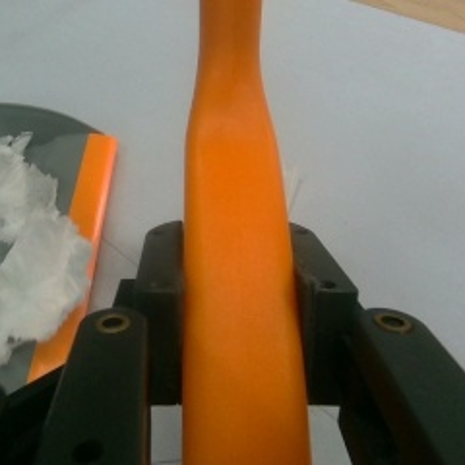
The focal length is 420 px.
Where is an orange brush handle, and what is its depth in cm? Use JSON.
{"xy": [245, 392], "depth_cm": 7.4}
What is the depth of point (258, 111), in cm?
11.3
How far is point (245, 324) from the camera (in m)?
0.08
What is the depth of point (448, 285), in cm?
18.9
